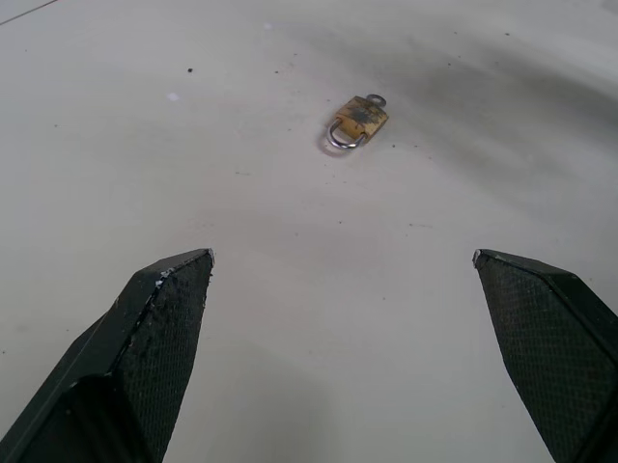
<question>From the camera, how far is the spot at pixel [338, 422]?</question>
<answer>Approximately 10.9 cm</answer>
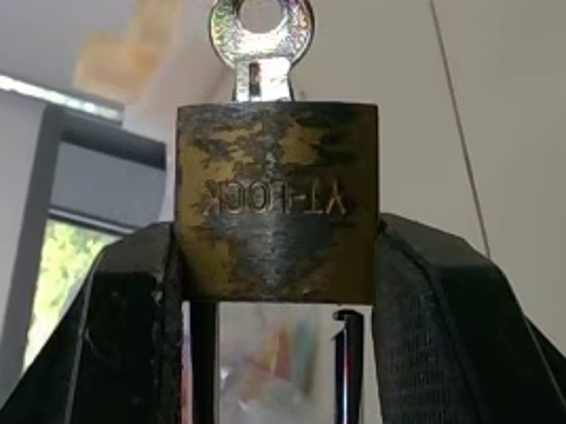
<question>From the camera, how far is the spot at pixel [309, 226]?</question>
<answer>Approximately 9.7 cm</answer>
